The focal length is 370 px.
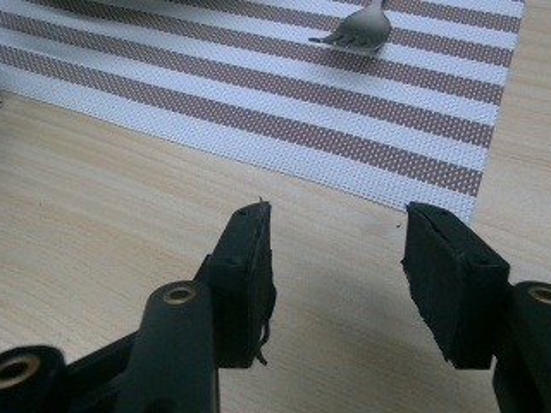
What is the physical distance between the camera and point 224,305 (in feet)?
0.231

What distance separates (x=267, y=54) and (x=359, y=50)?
4.3 centimetres

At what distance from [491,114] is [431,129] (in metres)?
0.026

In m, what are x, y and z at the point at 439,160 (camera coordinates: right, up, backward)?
(0.063, 0.018, -0.139)

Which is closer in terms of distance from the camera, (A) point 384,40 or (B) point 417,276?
(B) point 417,276

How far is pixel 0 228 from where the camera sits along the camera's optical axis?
0.519ft

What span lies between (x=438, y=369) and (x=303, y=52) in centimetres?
14.4

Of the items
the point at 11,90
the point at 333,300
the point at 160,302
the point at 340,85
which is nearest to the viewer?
the point at 160,302

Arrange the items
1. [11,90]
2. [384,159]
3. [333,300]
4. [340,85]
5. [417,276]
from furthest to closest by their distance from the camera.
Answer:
[11,90]
[340,85]
[384,159]
[333,300]
[417,276]

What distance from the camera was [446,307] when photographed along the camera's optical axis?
74 millimetres

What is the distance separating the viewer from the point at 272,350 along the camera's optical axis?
0.390 feet

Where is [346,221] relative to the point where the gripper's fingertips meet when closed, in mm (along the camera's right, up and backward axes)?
(8, 3, -23)

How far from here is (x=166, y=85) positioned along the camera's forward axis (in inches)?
7.11

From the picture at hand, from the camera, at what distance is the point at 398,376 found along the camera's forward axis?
109mm

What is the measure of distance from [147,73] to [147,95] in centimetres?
1.5

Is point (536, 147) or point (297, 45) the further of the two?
point (297, 45)

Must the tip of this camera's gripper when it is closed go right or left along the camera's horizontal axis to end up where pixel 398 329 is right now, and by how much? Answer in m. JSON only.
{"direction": "right", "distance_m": 0.021}

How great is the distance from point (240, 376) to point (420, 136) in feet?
0.361

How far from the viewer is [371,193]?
13.8 centimetres

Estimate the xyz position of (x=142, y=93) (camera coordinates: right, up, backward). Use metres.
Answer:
(-0.062, 0.053, -0.181)

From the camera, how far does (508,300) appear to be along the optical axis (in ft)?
0.211

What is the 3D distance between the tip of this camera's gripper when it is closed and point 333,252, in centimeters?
2.1

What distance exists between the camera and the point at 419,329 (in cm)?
11.4

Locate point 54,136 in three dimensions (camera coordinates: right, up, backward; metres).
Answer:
(-0.100, 0.032, -0.177)

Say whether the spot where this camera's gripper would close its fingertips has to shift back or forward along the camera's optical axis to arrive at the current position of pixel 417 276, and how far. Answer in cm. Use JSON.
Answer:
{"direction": "back", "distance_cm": 2.1}

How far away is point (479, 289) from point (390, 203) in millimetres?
70

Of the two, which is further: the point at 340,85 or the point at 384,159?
the point at 340,85
